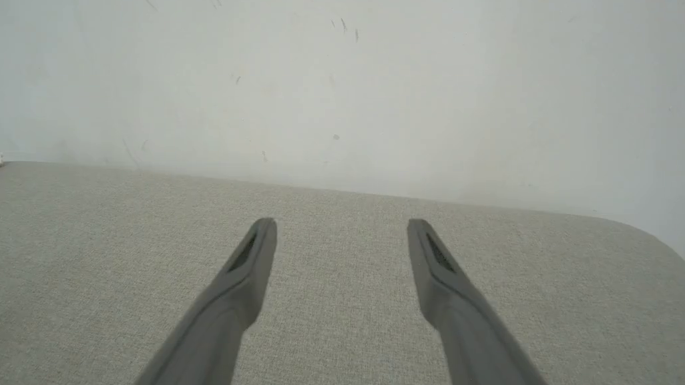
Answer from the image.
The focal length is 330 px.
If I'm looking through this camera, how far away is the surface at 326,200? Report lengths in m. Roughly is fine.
0.44 meters.

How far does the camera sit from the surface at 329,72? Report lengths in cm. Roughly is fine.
48 centimeters.

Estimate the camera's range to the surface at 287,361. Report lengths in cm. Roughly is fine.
24 centimeters.

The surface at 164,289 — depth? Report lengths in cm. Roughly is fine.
29 centimeters.

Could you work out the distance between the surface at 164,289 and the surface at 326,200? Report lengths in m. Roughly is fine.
0.22 meters.

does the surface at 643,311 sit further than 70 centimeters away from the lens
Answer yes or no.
No.

